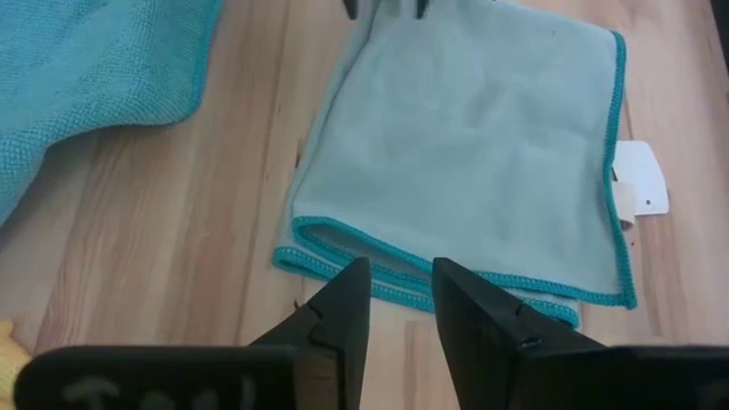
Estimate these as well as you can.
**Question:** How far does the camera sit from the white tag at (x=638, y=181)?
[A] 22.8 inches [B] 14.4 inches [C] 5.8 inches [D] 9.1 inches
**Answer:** D

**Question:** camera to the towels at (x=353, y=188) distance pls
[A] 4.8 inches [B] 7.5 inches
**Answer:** B

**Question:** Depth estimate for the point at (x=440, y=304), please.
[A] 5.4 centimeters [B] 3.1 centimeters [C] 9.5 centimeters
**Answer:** C

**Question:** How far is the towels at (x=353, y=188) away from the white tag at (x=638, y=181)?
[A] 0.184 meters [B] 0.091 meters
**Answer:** A

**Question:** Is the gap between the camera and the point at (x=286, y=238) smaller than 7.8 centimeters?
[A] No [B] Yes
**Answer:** A

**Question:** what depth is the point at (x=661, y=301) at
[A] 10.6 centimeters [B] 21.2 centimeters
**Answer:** B

